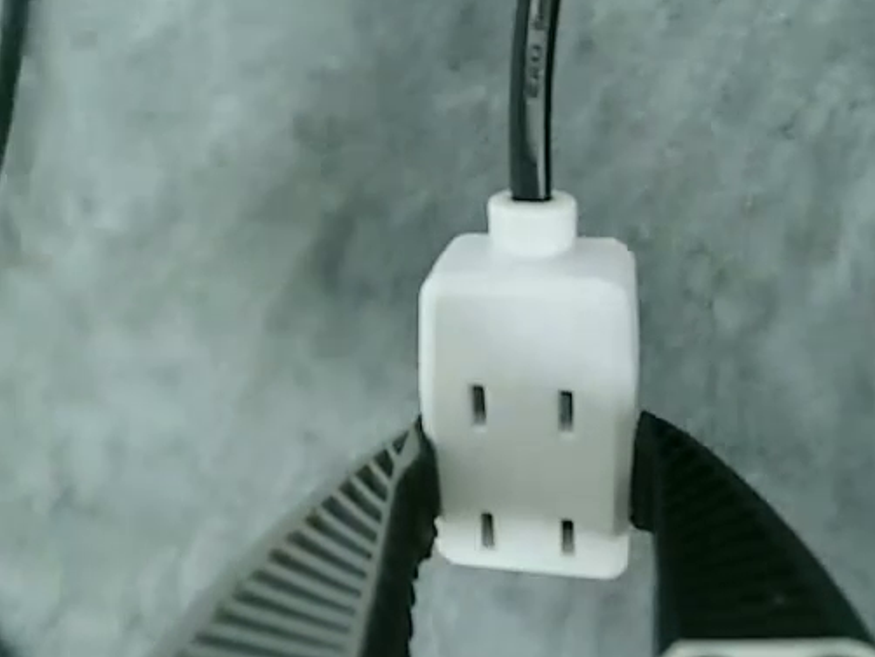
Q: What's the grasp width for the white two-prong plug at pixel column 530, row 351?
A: 3.1 cm
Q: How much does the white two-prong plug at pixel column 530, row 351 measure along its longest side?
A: 5.6 cm
